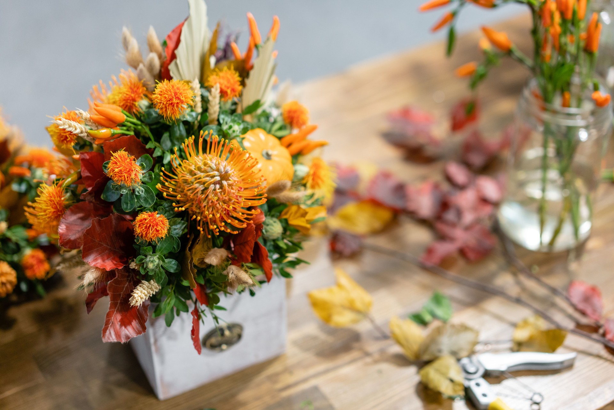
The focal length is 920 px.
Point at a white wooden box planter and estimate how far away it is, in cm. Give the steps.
Pixel: (211, 365)
Opposite edges: (144, 371), (285, 311)
Span in the image = sqrt((285 - 144)^2 + (371 - 311)^2) = 153 px
True span: about 16.1 cm
Distance = focal length * true span / span in the image = 920 * 16.1 / 153 = 96.8 cm
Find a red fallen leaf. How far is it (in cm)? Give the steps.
Pixel: (122, 310)
Opposite edges: (123, 269), (123, 342)
Span in the image = 342 - 269 = 73 px
True span: about 6.6 cm
Distance = focal length * true span / span in the image = 920 * 6.6 / 73 = 83.2 cm
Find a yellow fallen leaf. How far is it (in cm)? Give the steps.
Pixel: (361, 218)
Opposite edges: (327, 220), (393, 216)
Span in the image = sqrt((393 - 327)^2 + (220 - 216)^2) = 66 px
True span: about 8.6 cm
Distance = focal length * true span / span in the image = 920 * 8.6 / 66 = 119.9 cm
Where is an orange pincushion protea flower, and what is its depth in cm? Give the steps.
Pixel: (215, 185)
Opposite edges: (170, 159), (259, 211)
Span in the image = sqrt((259 - 170)^2 + (211 - 159)^2) = 103 px
True span: about 9.3 cm
Distance = focal length * true span / span in the image = 920 * 9.3 / 103 = 83.1 cm
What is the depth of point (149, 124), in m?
0.88
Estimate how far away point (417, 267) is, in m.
1.14
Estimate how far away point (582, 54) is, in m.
1.04
